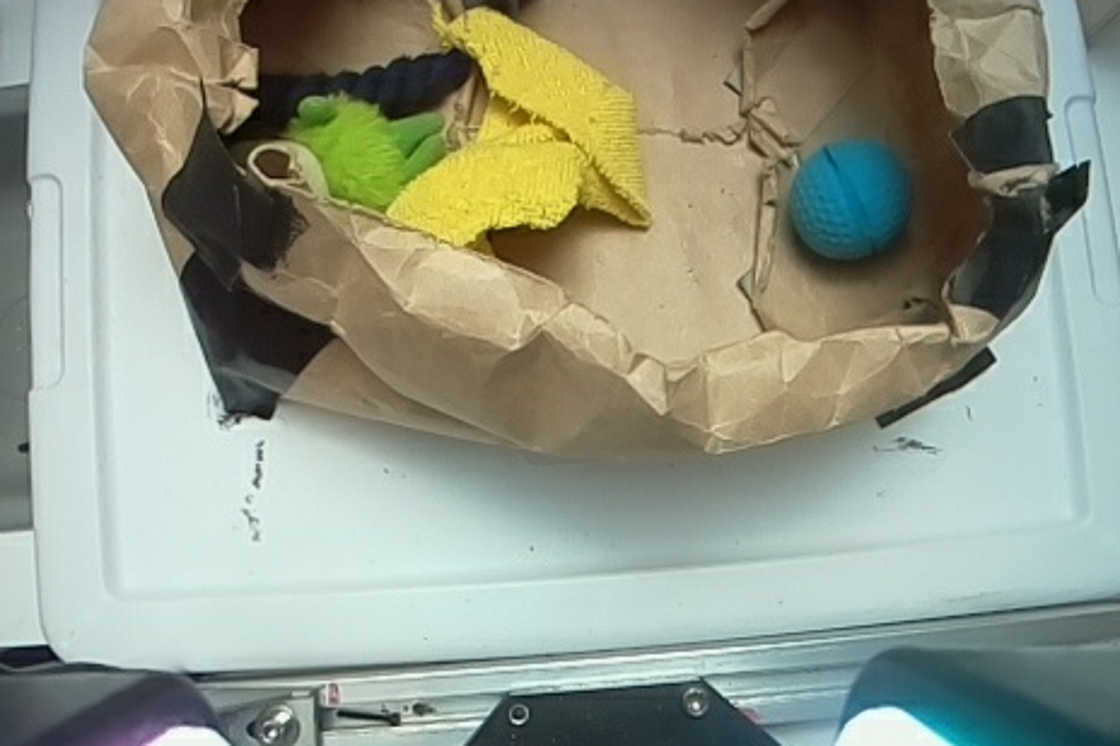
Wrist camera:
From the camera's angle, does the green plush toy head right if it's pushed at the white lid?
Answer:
yes
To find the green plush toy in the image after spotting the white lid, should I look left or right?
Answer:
left
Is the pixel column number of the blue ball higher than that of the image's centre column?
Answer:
yes
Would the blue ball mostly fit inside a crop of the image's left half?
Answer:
no
